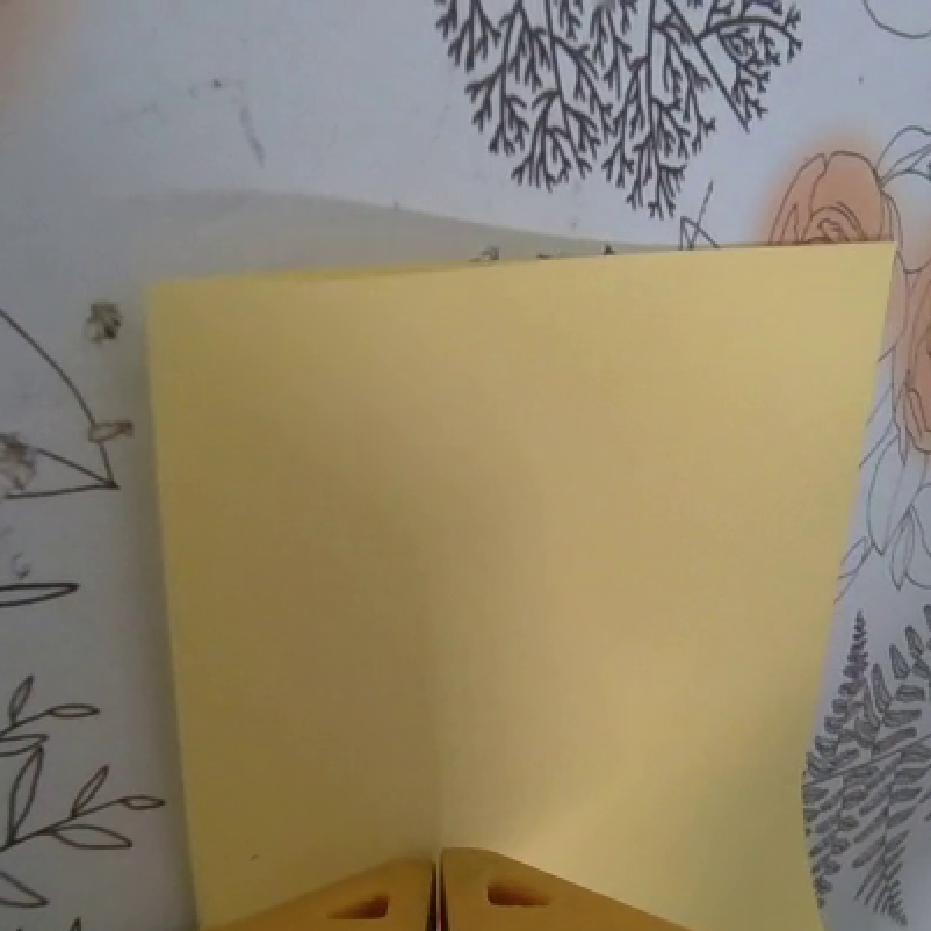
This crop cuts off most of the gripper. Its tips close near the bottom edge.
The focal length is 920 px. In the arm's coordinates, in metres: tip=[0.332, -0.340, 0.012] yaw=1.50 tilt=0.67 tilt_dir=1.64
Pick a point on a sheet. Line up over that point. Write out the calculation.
Sheet: at (523, 560)
Where the gripper would land: (431, 892)
Error right in the image ≈ 0.011 m
Error up in the image ≈ 0.034 m
Image right, in the arm's axes = (cos(yaw), sin(yaw)) = (cos(1.50), sin(1.50)) = (0.071, 0.997)
Image up, in the arm's axes = (-sin(yaw), cos(yaw)) = (-0.997, 0.071)
Move = error right × image right + error up × image up = 0.011 × (0.071, 0.997) + 0.034 × (-0.997, 0.071) = (-0.033, 0.013) m
Goal = tip + move = (0.332, -0.340) + (-0.033, 0.013) = (0.299, -0.327) m
Distance to move = √((-0.033)² + 0.013²) = 0.035 m
Already lined up (within 0.02 m)? 0.035 ≥ 0.02, so no
